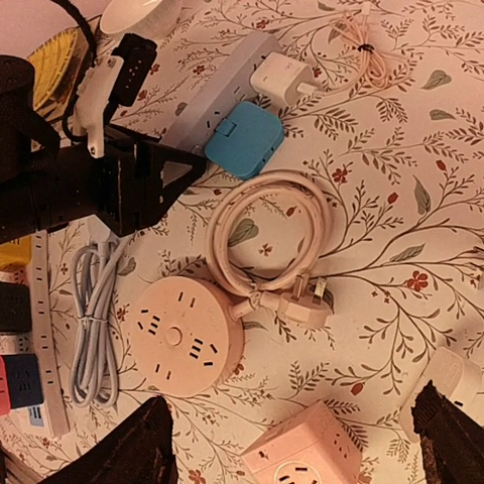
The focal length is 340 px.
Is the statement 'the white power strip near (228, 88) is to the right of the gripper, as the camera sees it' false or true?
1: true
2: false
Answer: 2
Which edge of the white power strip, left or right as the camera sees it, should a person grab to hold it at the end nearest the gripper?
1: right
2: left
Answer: 1
